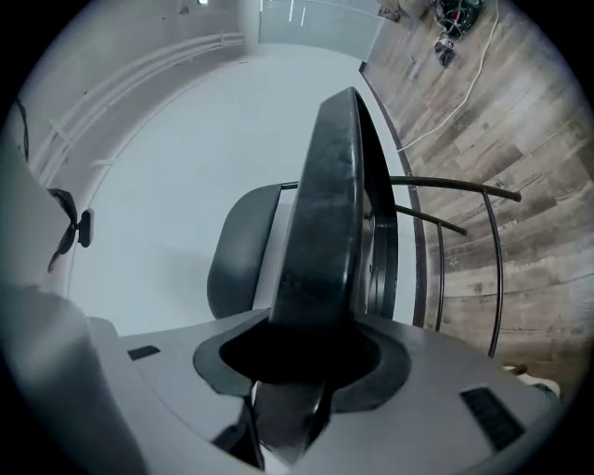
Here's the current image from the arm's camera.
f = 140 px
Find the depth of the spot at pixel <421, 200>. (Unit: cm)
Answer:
53.9
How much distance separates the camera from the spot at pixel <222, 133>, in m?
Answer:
0.586
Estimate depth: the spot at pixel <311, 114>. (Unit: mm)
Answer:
687
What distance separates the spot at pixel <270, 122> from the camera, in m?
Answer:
0.633
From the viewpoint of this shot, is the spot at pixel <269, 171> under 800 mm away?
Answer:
Yes
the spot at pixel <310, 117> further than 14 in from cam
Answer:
Yes
